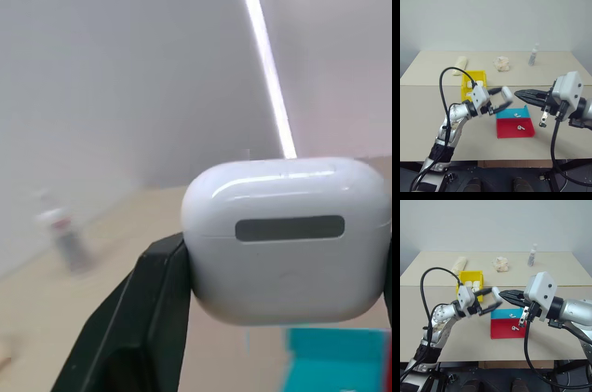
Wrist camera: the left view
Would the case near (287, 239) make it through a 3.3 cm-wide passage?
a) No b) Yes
a
